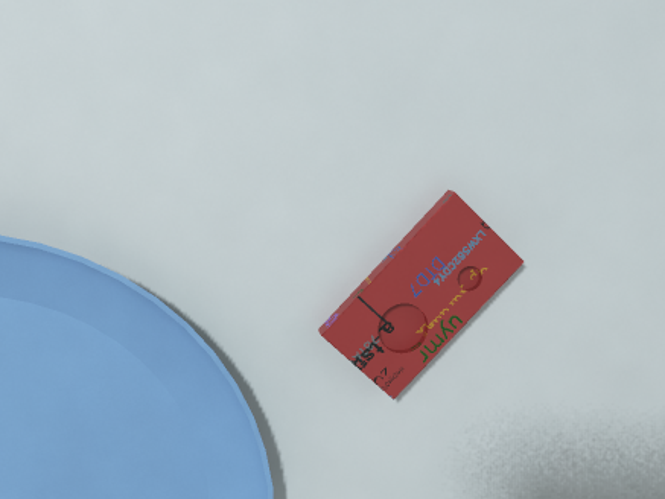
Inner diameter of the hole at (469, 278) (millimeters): 9
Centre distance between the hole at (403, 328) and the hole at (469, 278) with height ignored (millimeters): 31
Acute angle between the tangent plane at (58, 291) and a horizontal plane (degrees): 25
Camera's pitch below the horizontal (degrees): 77
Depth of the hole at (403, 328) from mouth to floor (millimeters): 4
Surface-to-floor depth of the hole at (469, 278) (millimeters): 4
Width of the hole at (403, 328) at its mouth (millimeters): 19
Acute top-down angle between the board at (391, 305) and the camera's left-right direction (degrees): 46
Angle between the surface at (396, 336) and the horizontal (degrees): 0
